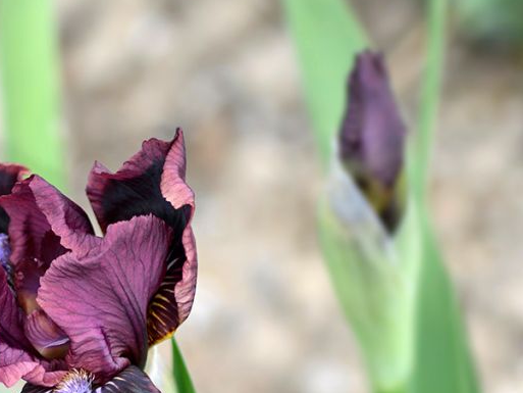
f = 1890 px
[request] Guess the length of the unopened iris bud at (x=373, y=225). (Unit: inches) Round it. Tell me briefly.
[reply] close to 3 in
[request] How far is the dark maroon iris flower at (x=57, y=313) from the unopened iris bud at (x=373, y=225)? (Unit: inches) Round it. Tell me briefly.
[reply] About 4 in apart.
[request] When you look at this photo, can you tell me which of the two, the dark maroon iris flower at (x=57, y=313) or the unopened iris bud at (x=373, y=225), is positioned farther away from the camera that took it? Tell me briefly.
[reply] The unopened iris bud sits farther back.
